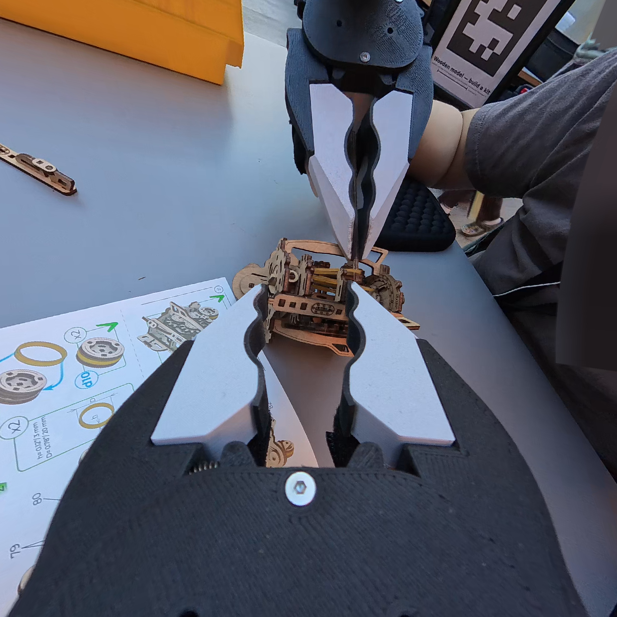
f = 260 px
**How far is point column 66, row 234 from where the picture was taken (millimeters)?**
175 mm

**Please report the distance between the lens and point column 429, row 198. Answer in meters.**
0.36 m

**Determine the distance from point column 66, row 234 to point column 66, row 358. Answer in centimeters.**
9 cm

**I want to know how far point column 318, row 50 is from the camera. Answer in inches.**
6 in

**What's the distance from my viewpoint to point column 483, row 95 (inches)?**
28 in

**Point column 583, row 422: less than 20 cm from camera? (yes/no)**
no

